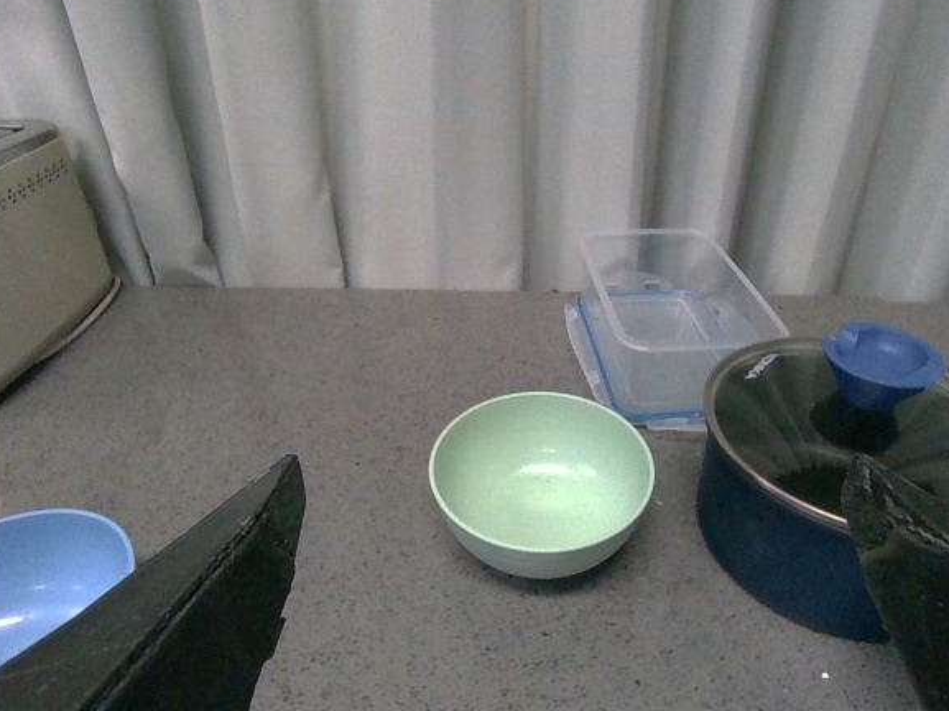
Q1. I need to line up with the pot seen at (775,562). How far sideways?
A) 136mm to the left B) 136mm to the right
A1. B

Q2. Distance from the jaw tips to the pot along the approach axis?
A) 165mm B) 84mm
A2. A

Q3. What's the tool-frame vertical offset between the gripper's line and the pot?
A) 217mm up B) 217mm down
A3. B

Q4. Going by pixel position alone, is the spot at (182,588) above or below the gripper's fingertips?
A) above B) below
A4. B

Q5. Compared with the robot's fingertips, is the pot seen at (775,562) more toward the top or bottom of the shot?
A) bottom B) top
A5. A

